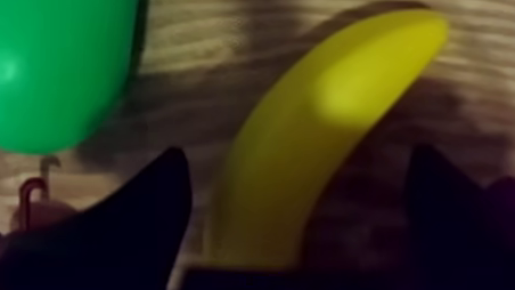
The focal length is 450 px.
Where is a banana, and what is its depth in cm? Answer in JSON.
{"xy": [330, 117], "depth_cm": 11.7}
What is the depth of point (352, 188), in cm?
15.5
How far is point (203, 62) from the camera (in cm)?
15.0
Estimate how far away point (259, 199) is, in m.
0.118
